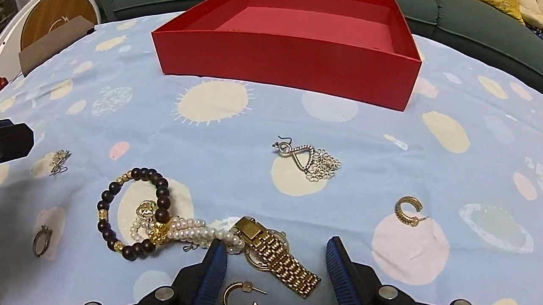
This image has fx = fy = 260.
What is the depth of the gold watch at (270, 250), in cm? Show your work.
Physical span ≈ 5.0 cm
Edges: (233, 227), (319, 282)
Apparent span = √((319 - 233)² + (282 - 227)²) = 102 px
Distance = focal length · physical span / apparent span = 260 · 5.0 / 102 = 12.7 cm
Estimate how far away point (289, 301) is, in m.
0.111
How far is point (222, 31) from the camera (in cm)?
18.7
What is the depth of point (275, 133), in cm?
17.9
